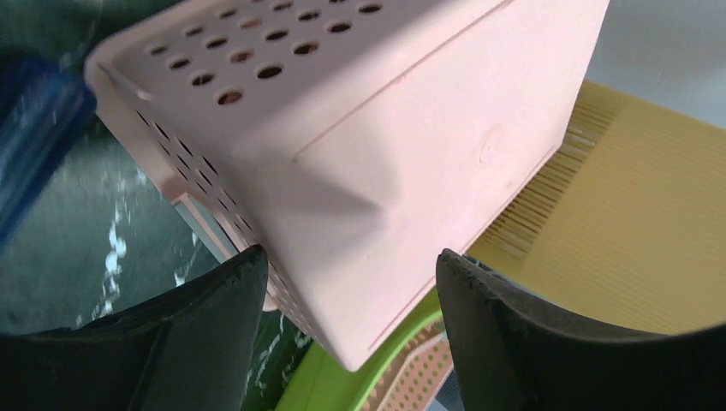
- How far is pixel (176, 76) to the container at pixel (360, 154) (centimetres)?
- about 6.1cm
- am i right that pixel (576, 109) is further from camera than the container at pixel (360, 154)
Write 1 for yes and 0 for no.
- 1
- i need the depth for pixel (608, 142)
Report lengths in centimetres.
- about 33.5cm
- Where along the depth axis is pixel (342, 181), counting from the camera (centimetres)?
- about 12.2cm
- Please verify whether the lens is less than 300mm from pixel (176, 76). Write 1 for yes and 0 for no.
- 1
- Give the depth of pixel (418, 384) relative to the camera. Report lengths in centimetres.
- about 51.6cm
